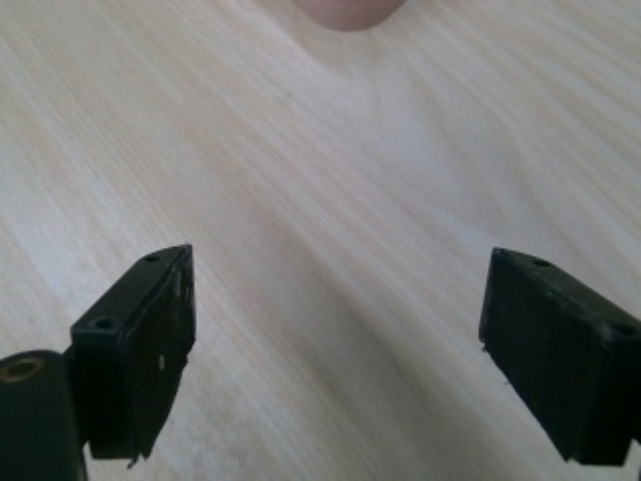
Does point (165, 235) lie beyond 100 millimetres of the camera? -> yes
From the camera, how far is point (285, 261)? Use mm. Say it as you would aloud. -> one hundred forty-eight millimetres
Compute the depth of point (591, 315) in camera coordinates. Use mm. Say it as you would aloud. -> seventy millimetres
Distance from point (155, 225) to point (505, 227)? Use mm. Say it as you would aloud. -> one hundred twenty millimetres
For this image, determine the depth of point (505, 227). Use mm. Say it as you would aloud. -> one hundred forty-six millimetres
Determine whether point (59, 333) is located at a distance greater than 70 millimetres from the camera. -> yes
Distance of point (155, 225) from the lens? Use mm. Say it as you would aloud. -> one hundred fifty-two millimetres
